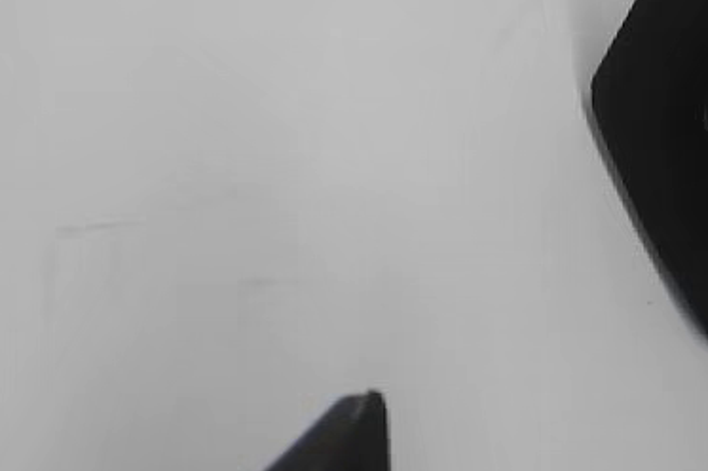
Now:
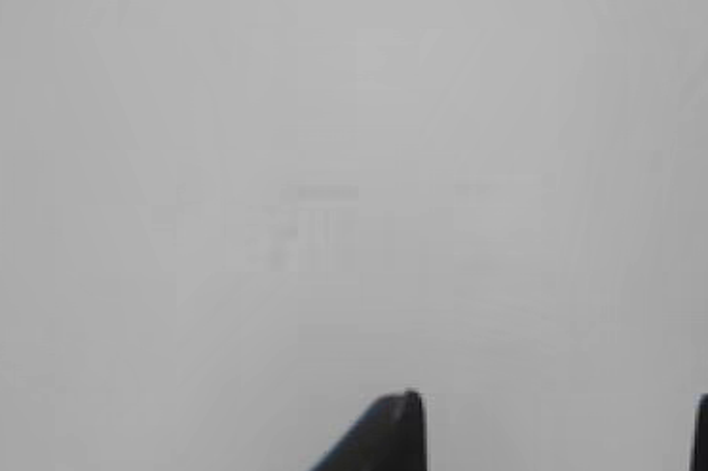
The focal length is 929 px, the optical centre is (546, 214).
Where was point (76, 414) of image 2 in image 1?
out of view
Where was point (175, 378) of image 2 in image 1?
out of view
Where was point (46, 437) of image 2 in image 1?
out of view
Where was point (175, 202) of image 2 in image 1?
out of view
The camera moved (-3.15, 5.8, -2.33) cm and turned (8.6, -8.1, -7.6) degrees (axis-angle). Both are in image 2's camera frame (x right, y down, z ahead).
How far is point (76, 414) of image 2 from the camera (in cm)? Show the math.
Same point in image 1: out of view, so can't triangulate
Estimated depth ≈ 35.2 cm
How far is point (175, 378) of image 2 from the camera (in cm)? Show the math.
Same point in image 1: out of view, so can't triangulate
Estimated depth ≈ 36.7 cm
